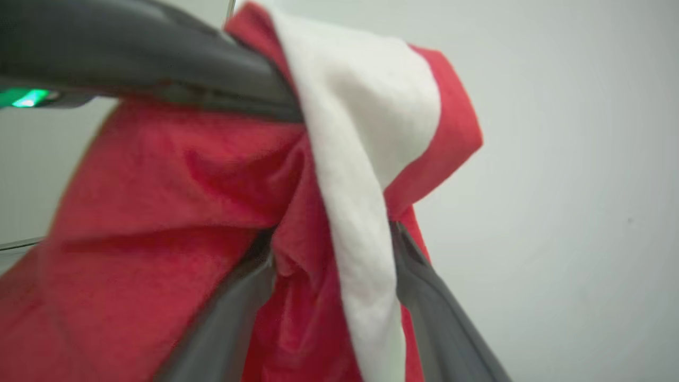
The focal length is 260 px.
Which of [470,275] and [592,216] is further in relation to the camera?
[470,275]

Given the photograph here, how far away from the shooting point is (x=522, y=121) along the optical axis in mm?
489

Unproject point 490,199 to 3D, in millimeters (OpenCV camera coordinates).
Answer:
(324, -26, 540)

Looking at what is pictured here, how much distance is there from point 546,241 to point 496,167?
6.76 inches

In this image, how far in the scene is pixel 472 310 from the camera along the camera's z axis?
0.589 metres

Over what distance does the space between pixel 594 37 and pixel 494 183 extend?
29.3cm

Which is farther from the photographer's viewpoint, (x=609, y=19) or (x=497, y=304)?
(x=497, y=304)

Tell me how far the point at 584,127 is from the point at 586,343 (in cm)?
41.0

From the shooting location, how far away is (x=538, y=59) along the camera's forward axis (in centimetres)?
45.9

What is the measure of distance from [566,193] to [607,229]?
3.54 inches

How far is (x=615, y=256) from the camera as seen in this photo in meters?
0.431

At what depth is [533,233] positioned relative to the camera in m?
0.503

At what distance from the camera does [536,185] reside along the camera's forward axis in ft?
1.606

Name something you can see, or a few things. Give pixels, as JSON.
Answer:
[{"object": "clothing", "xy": [212, 185]}]

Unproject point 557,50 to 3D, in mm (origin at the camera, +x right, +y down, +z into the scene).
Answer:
(399, -293, 440)

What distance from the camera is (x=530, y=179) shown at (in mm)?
494

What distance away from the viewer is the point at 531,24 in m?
0.456
